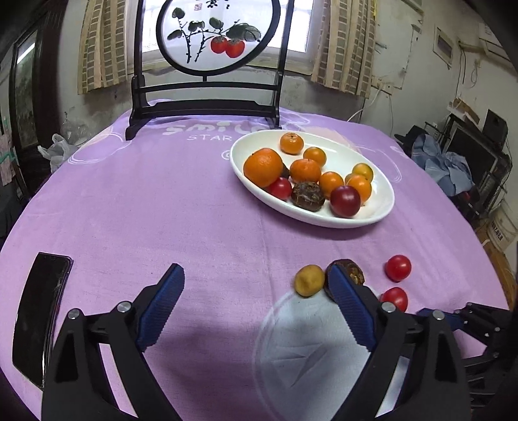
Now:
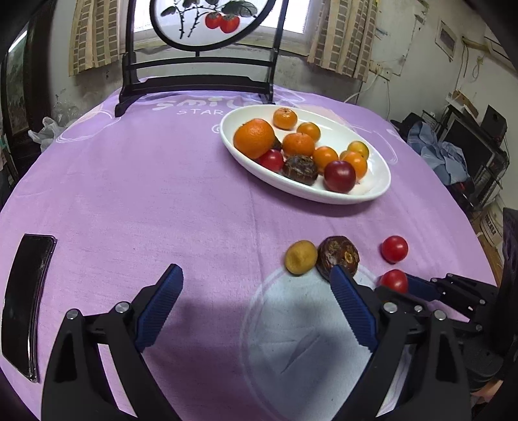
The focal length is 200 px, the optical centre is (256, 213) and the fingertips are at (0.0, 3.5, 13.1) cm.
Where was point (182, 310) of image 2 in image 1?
[197, 329]
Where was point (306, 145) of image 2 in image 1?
[312, 171]
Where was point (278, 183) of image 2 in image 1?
[287, 210]
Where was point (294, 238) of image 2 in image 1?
[303, 263]
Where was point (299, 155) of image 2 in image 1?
[306, 182]
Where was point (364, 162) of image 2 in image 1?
[368, 185]
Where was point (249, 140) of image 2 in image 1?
[259, 169]
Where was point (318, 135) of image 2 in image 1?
[324, 159]
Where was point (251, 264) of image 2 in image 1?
[263, 288]
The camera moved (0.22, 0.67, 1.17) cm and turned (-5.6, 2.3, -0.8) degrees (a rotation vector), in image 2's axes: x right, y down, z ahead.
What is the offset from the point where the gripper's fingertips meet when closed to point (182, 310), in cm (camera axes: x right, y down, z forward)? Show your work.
Same point in image 1: (197, 329)
Lens distortion: too large to triangulate
Depth: about 12.3 cm
Right of the camera: about -5.3 cm
Down from the camera: about 6.9 cm
Offset = (right, down, depth) - fingertips = (-5.3, 6.9, 12.3) - (0.0, 3.5, 13.1) = (-5.3, 3.4, -0.8) cm
Between the fingers? no
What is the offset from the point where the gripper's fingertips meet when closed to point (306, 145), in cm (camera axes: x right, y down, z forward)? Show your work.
Same point in image 1: (312, 171)
Lens distortion: small
Corrected for the turn = (312, 171) rotated by (5.6, -2.3, 0.8) degrees = (305, 151)
Disparity in y = 151 - 145 = 6 px, too small to triangulate
Depth: about 23.5 cm
Right of the camera: about 6.3 cm
Down from the camera: about -8.5 cm
Offset = (right, down, depth) - fingertips = (6.3, -8.5, 23.5) - (0.0, 3.5, 13.1) = (6.3, -12.0, 10.4) cm
Between the fingers? no
